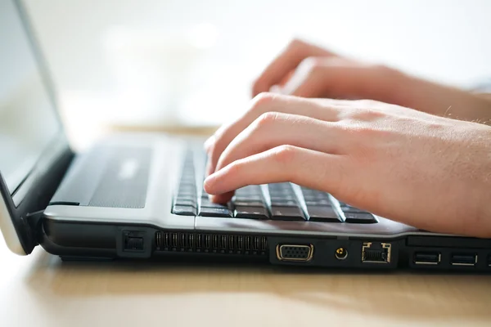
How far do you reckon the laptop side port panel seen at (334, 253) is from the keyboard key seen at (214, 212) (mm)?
Around 63 millimetres.
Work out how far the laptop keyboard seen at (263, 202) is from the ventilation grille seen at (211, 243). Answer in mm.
Around 48 millimetres.
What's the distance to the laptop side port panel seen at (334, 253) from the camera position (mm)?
Around 428 millimetres.
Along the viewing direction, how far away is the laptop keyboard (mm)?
Around 462 millimetres.
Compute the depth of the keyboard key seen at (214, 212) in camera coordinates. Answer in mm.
Around 441 millimetres.
